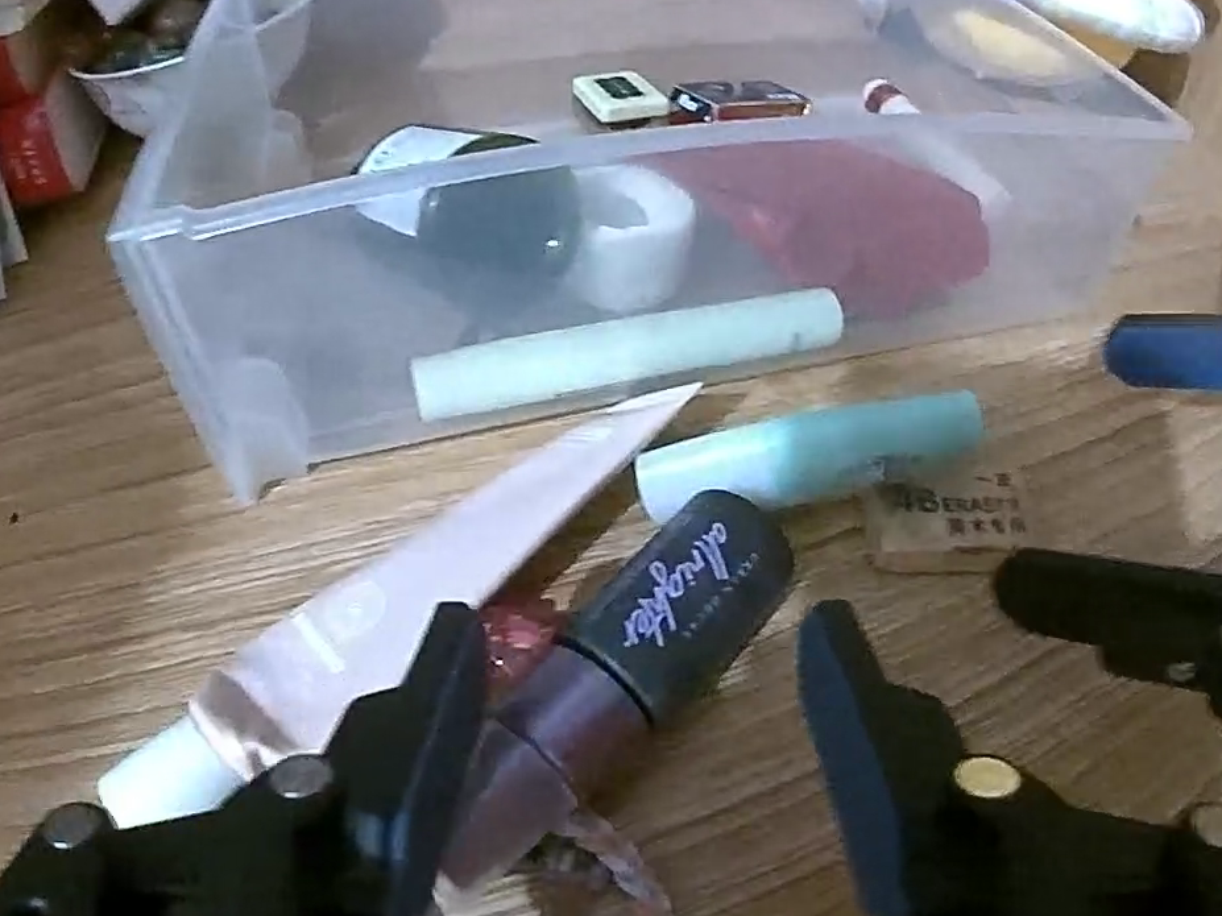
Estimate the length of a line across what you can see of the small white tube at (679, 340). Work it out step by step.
Actual size ≈ 10.5 cm
Opposite edges: (414, 391), (841, 310)
Size in pixels = √((841 - 414)² + (391 - 310)²) = 435 px
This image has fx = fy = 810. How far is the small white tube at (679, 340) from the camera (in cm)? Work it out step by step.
Depth = focal length × actual size / size in pixels = 810 × 10.5 / 435 = 19.6 cm
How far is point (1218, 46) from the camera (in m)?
0.310
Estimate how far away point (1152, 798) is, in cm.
13.2
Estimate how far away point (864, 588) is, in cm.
16.7
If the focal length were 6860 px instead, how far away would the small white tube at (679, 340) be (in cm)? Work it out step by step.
Depth = focal length × actual size / size in pixels = 6860 × 10.5 / 435 = 165.6 cm
